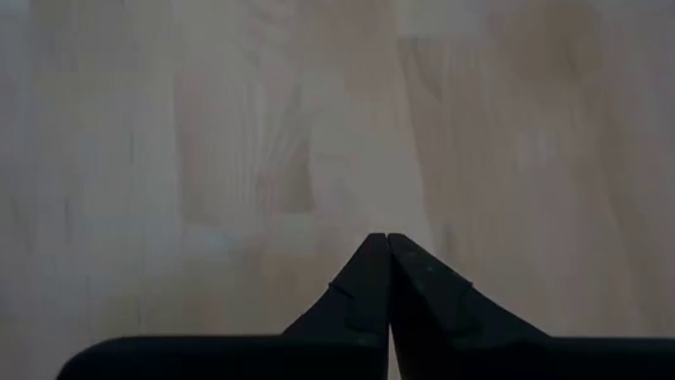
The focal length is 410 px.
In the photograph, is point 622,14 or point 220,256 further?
point 622,14

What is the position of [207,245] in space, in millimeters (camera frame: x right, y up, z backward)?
(-42, -18, -135)

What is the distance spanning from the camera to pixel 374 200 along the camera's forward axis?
0.15m

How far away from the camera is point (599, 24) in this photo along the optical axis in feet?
0.64

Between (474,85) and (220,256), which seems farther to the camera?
(474,85)

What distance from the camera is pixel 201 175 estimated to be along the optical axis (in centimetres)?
13.9

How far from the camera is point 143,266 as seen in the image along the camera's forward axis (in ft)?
0.42

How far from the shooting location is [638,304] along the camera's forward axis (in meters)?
0.17

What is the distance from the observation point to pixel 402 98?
0.530ft

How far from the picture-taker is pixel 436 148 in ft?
0.53

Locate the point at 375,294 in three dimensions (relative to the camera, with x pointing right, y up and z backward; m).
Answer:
(0.007, -0.018, -0.071)

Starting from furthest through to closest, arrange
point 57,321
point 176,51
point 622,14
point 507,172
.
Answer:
1. point 622,14
2. point 507,172
3. point 176,51
4. point 57,321

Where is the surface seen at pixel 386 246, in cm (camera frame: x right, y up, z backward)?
(1.2, -1.3, -9.6)

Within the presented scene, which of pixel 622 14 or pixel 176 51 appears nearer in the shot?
pixel 176 51

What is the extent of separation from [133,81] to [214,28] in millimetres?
34

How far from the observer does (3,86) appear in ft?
0.43

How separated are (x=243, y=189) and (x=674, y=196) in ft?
0.63

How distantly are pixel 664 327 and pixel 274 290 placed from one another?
0.16 metres

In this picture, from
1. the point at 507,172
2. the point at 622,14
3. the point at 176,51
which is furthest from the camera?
the point at 622,14

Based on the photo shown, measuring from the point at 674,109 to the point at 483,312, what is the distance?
0.20 m

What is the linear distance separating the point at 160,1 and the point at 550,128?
0.537ft

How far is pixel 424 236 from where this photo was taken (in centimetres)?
15.2

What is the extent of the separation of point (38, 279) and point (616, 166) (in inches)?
8.76
